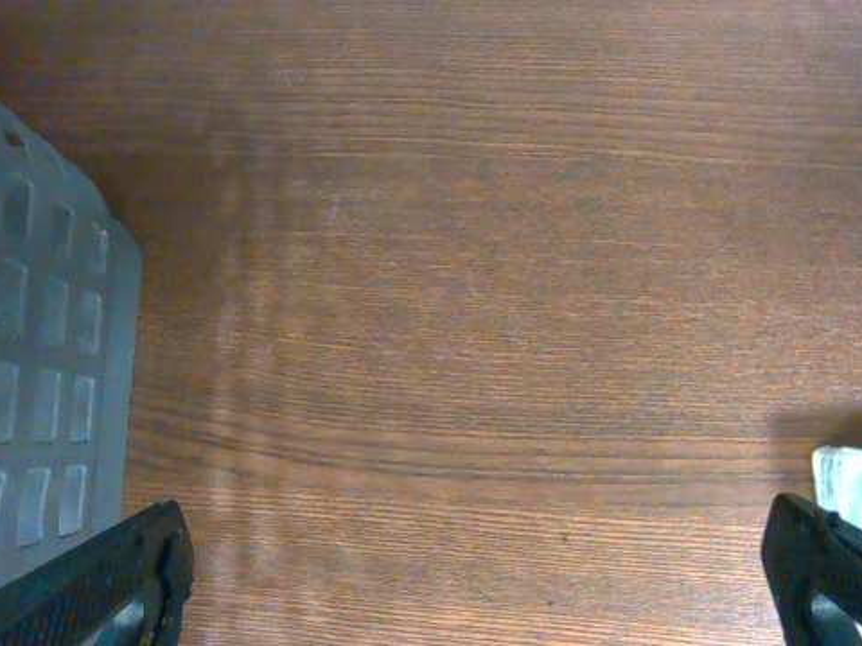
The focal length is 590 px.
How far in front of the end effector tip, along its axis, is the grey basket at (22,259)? About 134 millimeters, forward only.
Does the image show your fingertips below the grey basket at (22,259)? Yes.
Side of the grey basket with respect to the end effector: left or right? Looks like left.
